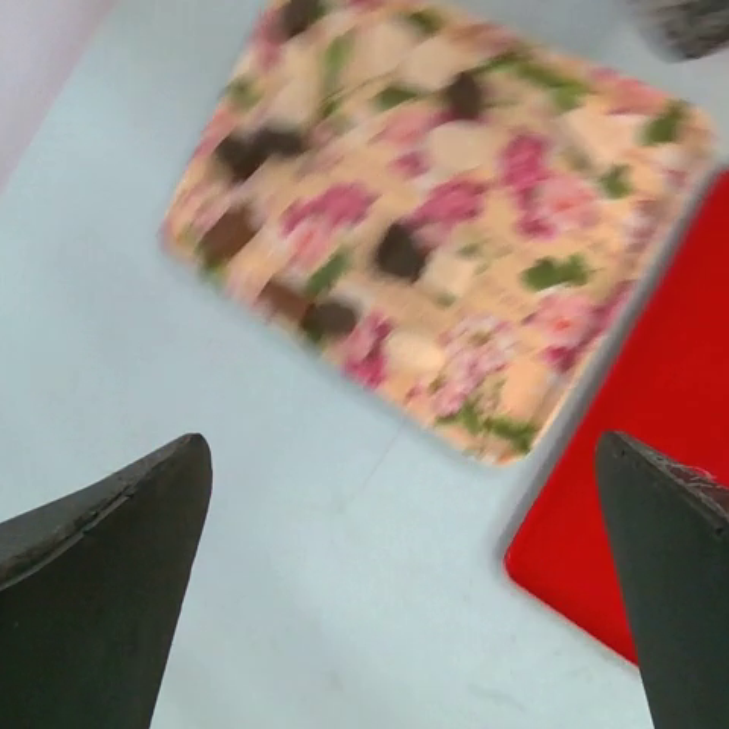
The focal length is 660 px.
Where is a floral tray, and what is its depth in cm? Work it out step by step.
Pixel: (432, 193)
Edge pixels: (322, 357), (517, 38)
Size in the image = sqrt((517 - 322)^2 + (357 - 38)^2) = 374 px
Real size ≈ 21.8 cm
Distance = focal length * real size / size in the image = 660 * 21.8 / 374 = 38.5 cm
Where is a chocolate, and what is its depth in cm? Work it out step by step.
Pixel: (400, 257)
Edge pixels: (380, 241), (424, 263)
Size in the image = sqrt((424 - 380)^2 + (263 - 241)^2) = 49 px
Real size ≈ 3.1 cm
Distance = focal length * real size / size in the image = 660 * 3.1 / 49 = 41.8 cm
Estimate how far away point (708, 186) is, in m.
0.338
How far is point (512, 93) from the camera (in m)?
0.377
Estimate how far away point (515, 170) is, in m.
0.373
